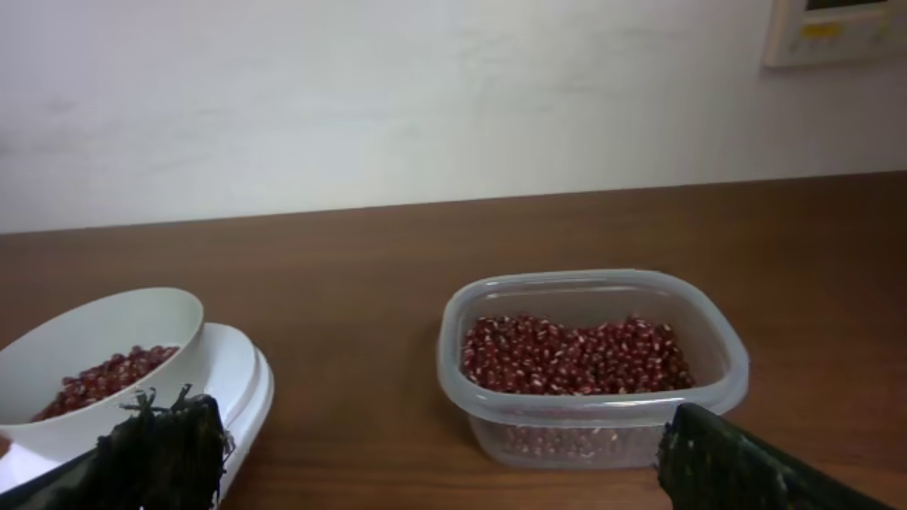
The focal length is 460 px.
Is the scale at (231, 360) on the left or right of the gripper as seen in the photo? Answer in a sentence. To reach the scale at (231, 360), the hand has to go left.
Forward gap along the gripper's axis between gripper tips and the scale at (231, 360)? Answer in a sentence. Moving straight along its axis, the tool tip reaches the level of the scale at (231, 360) after 19.0 centimeters.
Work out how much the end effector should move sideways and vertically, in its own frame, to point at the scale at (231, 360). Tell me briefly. Go 15.5 centimeters to the left and 13.1 centimeters down.
